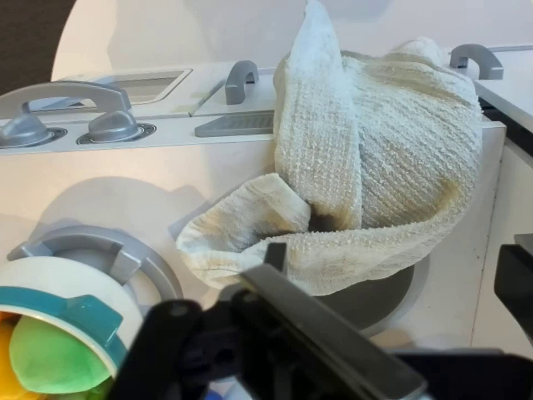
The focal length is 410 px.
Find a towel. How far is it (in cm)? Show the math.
Location: (363, 199)
Opposite edges: (274, 136), (448, 233)
Size in pixels = sqrt((448 - 274)**2 + (233 - 136)**2) = 199 px
Physical size ~ 13.0 cm
Depth = focal length * physical size / size in pixels = 410 * 13.0 / 199 = 26.8 cm
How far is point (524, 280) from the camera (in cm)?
14.2
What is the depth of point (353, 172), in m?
0.264
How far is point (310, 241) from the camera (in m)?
0.290
